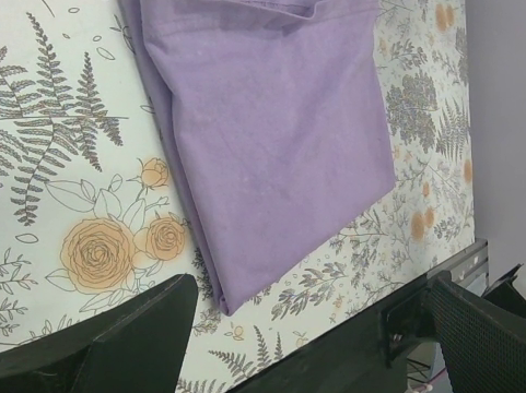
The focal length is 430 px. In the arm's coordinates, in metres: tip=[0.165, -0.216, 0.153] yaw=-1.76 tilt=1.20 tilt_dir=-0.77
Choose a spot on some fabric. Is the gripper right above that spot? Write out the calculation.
Fabric: pixel (284, 159)
Going straight down, the gripper lands at: (102, 271)
Error right in the picture ≈ 0.128 m
Error up in the picture ≈ 0.078 m
Picture right, in the arm's axes = (cos(yaw), sin(yaw)) = (cos(-1.76), sin(-1.76)) = (-0.188, -0.982)
Picture up, in the arm's axes = (-sin(yaw), cos(yaw)) = (0.982, -0.188)
Move = error right × picture right + error up × picture up = 0.128 × (-0.188, -0.982) + 0.078 × (0.982, -0.188) = (0.053, -0.140) m
Target = tip + move = (0.165, -0.216) + (0.053, -0.140) = (0.218, -0.356) m
Distance to move = √(0.053² + (-0.140)²) = 0.150 m
Lined up (within 0.02 m)? 0.150 ≥ 0.02, so no
